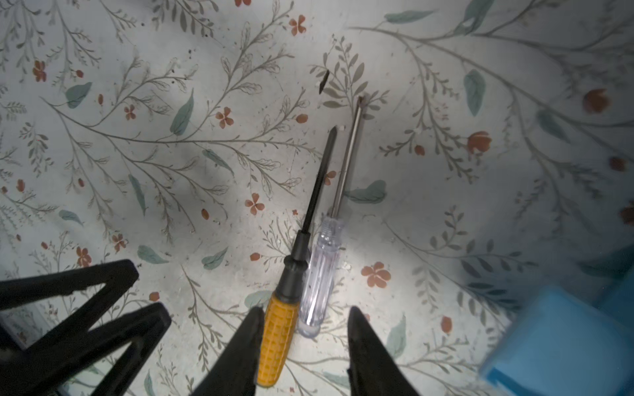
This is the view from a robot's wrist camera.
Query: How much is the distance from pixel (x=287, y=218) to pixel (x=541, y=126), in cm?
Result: Around 15.1 cm
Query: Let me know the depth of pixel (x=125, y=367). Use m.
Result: Around 0.096 m
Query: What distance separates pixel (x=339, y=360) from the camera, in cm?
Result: Around 15.2 cm
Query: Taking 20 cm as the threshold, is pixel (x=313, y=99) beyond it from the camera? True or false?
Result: False
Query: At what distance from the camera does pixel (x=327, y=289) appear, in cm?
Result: Around 15.1 cm
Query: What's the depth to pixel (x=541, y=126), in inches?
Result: Around 4.6 in
